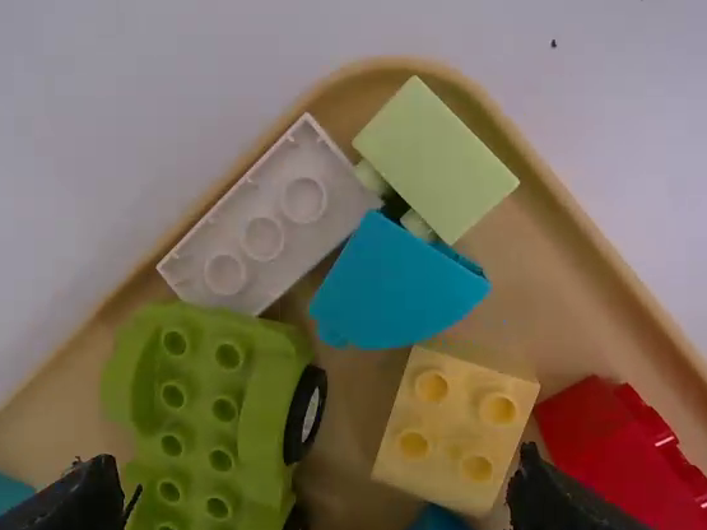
How far am I from the red block located at column 609, row 440, measured at the fingertips (mm)? Return JSON.
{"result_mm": 68}
How far am I from the white block located at column 301, row 200, measured at the fingertips (mm)? Return JSON.
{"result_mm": 76}
How far am I from the pale green block located at column 431, row 158, measured at the fingertips (mm)? Return JSON.
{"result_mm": 72}
How far am I from the blue curved block located at column 394, row 289, measured at the fingertips (mm)? Return JSON.
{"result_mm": 47}
